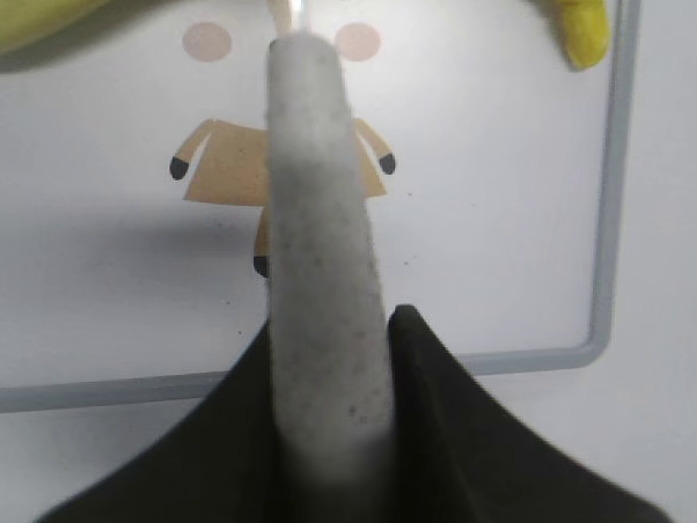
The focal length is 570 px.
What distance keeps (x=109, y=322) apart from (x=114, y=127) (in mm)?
60

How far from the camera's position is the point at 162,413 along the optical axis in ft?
0.647

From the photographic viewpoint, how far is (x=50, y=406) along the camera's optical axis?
190 mm

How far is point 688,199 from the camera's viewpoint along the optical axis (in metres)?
0.195

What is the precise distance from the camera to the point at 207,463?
0.070m

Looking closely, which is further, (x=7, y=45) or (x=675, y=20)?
(x=675, y=20)

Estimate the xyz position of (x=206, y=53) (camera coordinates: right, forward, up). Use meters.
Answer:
(-0.041, 0.162, 0.060)

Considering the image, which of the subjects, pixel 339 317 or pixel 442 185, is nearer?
pixel 339 317

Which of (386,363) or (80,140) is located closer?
(386,363)

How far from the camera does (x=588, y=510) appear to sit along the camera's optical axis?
0.058 m

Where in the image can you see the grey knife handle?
[320,271]

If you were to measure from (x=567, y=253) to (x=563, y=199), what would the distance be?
1.9 centimetres

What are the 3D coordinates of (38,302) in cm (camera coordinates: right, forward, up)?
(-9.5, 17.7, -1.2)

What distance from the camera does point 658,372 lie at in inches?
8.34

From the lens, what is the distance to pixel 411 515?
3.75 inches

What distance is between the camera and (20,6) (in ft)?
0.466

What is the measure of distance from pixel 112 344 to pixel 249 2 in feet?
0.369

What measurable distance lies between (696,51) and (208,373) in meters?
0.189
